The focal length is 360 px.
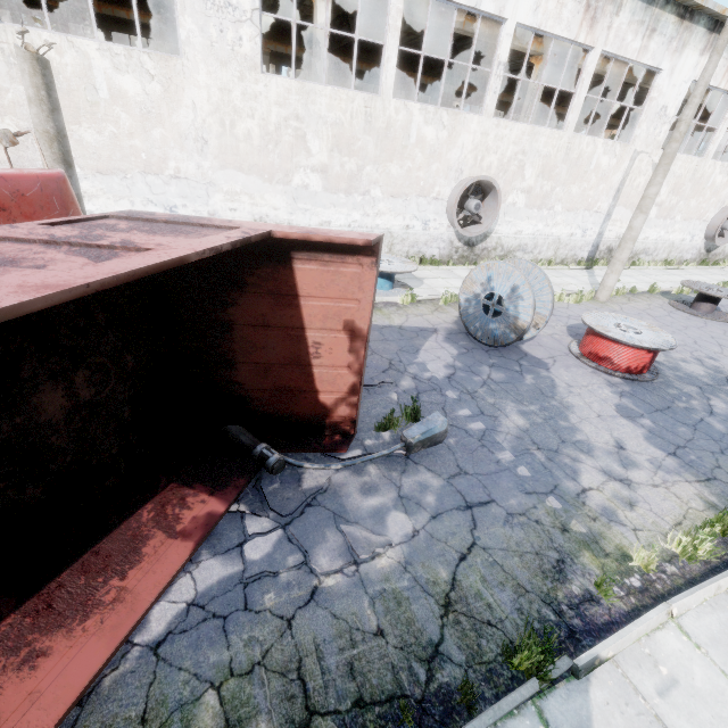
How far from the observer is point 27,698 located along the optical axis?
2756 millimetres

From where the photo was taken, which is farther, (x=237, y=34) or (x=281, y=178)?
(x=281, y=178)

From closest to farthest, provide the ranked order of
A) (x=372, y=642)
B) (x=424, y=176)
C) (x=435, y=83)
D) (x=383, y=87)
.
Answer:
(x=372, y=642) < (x=383, y=87) < (x=424, y=176) < (x=435, y=83)

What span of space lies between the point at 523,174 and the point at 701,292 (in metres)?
8.12

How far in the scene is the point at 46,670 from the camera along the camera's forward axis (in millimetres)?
2906

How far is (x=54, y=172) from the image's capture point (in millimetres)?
4688

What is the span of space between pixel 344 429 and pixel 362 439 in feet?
1.18

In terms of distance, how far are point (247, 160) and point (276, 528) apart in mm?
10927

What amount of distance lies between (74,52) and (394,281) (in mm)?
9790

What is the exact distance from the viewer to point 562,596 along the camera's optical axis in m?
4.02

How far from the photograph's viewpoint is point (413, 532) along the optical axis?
4480mm

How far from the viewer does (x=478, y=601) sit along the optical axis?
3873mm

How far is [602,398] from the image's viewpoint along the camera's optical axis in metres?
7.71

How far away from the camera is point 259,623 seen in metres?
3.46

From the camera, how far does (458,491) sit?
511 cm

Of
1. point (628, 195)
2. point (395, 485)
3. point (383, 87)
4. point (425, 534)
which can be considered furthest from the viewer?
point (628, 195)

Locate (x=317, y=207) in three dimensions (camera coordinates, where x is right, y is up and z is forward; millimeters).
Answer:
(-1595, 5415, 12602)

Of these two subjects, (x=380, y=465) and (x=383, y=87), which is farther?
(x=383, y=87)

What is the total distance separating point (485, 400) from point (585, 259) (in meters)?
16.0

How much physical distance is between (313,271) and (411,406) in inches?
114

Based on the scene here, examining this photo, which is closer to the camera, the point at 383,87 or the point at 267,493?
the point at 267,493

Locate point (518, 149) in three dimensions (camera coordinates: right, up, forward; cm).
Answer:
(603, 839, 1425)

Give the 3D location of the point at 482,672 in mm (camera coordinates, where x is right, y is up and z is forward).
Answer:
(1089, -2829, 3334)
